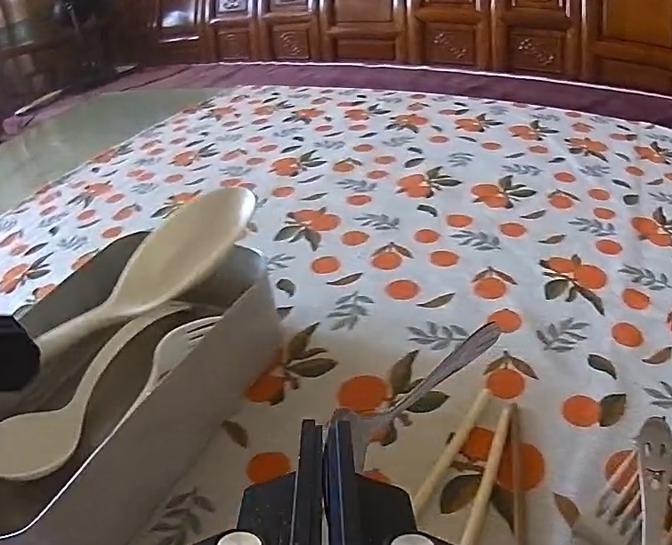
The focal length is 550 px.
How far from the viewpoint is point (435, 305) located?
334 millimetres

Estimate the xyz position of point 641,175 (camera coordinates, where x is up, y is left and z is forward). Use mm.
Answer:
(95, -290, 459)

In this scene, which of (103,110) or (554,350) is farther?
(103,110)

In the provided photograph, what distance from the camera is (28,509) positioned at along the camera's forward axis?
22.7 cm

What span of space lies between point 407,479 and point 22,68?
1915mm

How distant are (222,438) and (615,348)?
22.2 centimetres

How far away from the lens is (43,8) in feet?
5.38

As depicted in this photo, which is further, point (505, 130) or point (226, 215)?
point (505, 130)

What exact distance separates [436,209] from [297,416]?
0.23 meters

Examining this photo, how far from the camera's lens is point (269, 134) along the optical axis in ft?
2.08

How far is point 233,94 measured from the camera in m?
0.82

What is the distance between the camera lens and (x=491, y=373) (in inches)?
11.01

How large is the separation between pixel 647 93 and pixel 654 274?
90.9cm

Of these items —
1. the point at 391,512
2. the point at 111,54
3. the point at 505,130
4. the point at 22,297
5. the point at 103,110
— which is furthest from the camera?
the point at 111,54

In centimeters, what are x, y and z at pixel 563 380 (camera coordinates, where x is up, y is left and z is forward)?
(-5.6, -12.1, 26.9)

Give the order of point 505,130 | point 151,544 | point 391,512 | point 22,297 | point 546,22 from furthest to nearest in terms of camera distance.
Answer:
point 546,22, point 505,130, point 22,297, point 151,544, point 391,512

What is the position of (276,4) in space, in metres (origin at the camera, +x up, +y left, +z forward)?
(0.801, 0.173, 1.492)

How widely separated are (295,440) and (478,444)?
8.8 centimetres

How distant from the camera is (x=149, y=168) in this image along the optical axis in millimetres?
593

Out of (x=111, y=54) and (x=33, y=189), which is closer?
(x=33, y=189)

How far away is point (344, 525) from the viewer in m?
0.09

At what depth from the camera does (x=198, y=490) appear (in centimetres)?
23.7

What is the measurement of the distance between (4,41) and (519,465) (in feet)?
7.04
